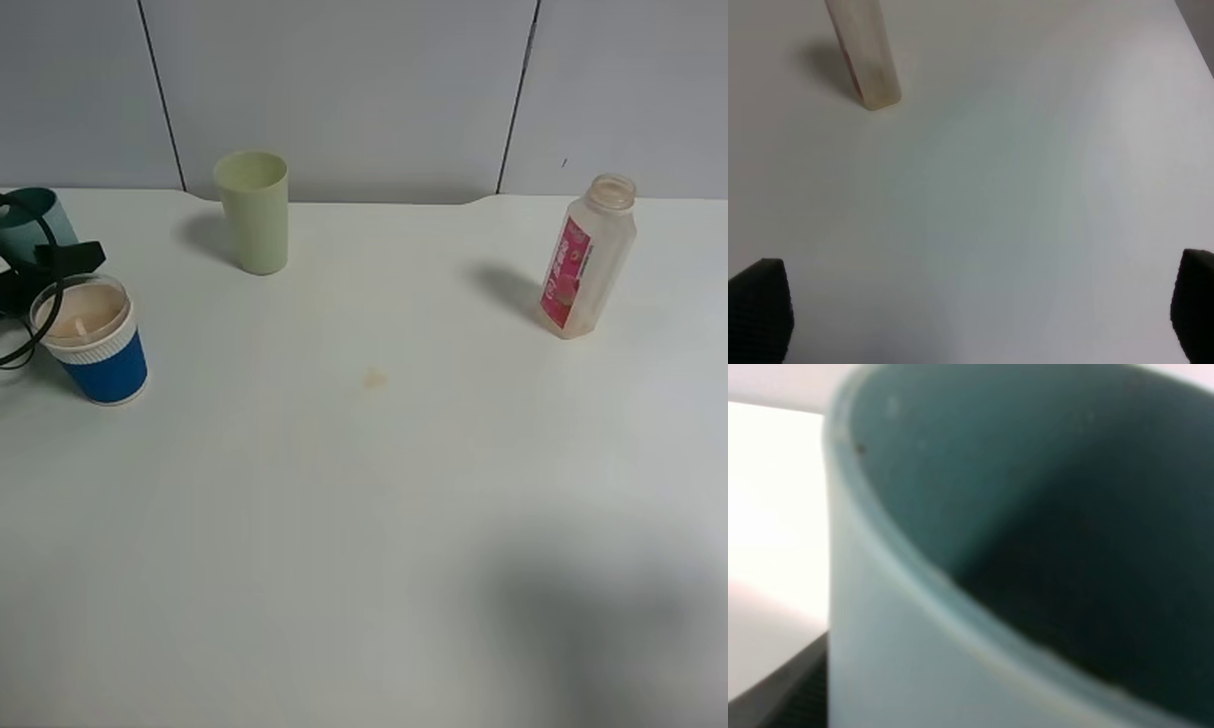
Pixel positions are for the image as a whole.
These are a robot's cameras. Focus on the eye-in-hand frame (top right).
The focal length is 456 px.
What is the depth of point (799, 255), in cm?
41.6
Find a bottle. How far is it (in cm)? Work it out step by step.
Pixel: (864, 52)
Edges: (844, 57), (888, 42)
Size in the image = √((888 − 844)² + (57 − 42)²) = 46 px
Actual size ≈ 4.5 cm
Depth = focal length × actual size ÷ size in the image = 456 × 4.5 ÷ 46 = 44.6 cm
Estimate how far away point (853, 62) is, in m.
0.453
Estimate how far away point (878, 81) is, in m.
0.492
